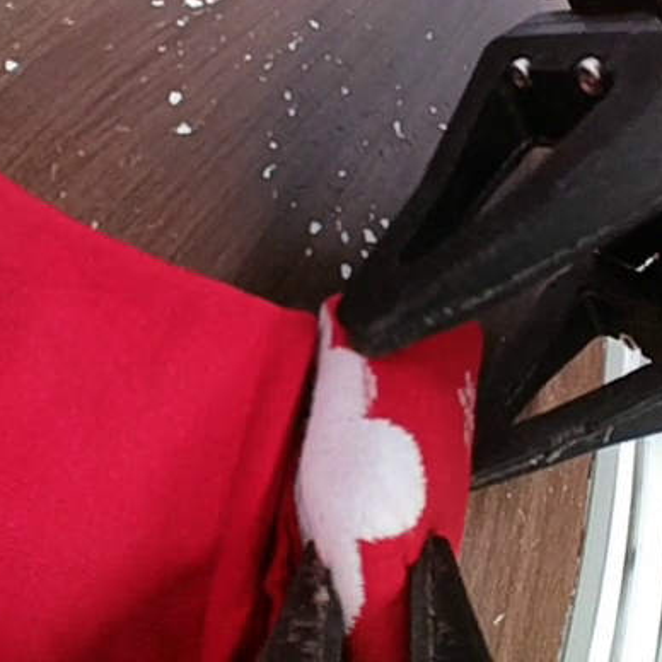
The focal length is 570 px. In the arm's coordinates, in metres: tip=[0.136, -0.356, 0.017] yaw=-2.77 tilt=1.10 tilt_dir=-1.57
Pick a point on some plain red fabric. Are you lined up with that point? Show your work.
Plain red fabric: at (53, 415)
Going straight down, the gripper lands at: (376, 561)
Gap right in the picture ≈ -0.058 m
Gap up in the picture ≈ 0.017 m
Picture right, in the arm's axes = (cos(yaw), sin(yaw)) = (cos(-2.77), sin(-2.77)) = (-0.932, -0.363)
Picture up, in the arm's axes = (-sin(yaw), cos(yaw)) = (0.363, -0.932)
Move = gap right × picture right + gap up × picture up = -0.058 × (-0.932, -0.363) + 0.017 × (0.363, -0.932) = (0.060, 0.005) m
New position = tip + move = (0.136, -0.356) + (0.060, 0.005) = (0.196, -0.351) m
Distance to move = √(0.060² + 0.005²) = 0.060 m
Lined up (within 0.02 m)? 0.060 ≥ 0.02, so no
